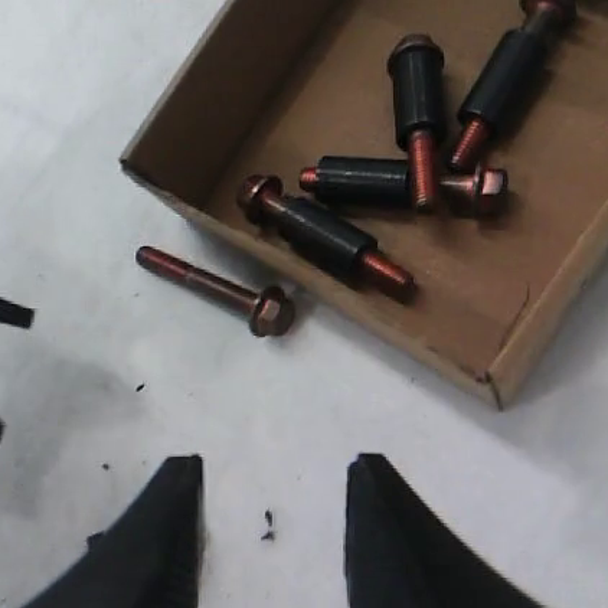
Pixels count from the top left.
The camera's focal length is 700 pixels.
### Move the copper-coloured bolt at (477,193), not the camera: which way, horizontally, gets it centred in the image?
Left

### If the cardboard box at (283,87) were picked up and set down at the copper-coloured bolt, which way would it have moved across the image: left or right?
Right

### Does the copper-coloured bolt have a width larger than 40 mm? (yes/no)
No

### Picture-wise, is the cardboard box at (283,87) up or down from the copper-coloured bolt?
Up

